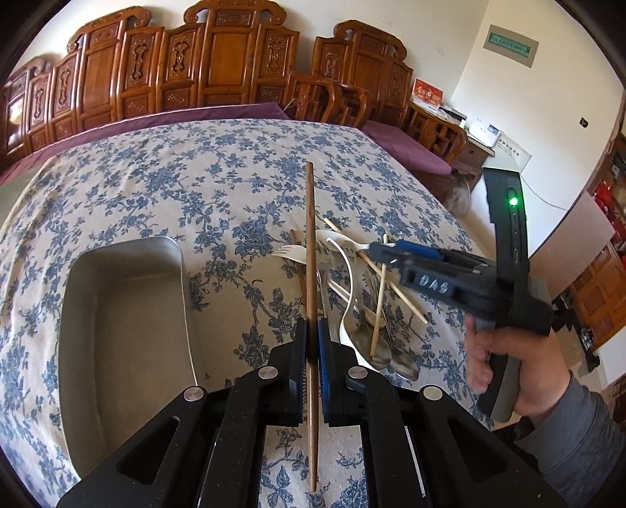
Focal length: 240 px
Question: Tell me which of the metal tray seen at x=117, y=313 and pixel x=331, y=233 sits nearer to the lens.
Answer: metal tray seen at x=117, y=313

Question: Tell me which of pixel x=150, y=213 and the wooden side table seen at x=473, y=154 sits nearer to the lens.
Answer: pixel x=150, y=213

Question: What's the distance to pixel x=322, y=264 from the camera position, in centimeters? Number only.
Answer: 28.3

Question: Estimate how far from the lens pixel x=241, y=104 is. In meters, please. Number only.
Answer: 0.991

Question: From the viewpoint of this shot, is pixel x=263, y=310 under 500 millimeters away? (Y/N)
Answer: Y

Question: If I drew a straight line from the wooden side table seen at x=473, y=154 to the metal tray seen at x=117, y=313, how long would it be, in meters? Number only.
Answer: 1.812

